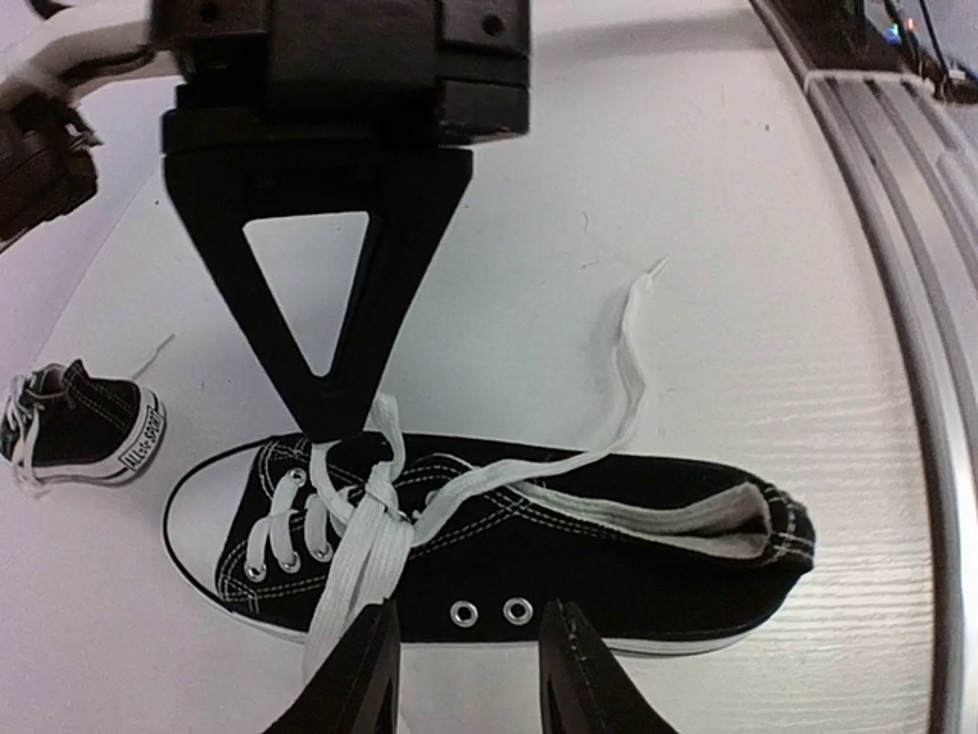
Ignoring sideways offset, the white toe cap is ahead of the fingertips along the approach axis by 83 mm.
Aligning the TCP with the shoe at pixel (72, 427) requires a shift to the left.
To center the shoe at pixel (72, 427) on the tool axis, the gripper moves 257 mm left and 65 mm down.
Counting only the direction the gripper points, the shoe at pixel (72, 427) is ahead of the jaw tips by 152 mm.
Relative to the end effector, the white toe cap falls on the left.
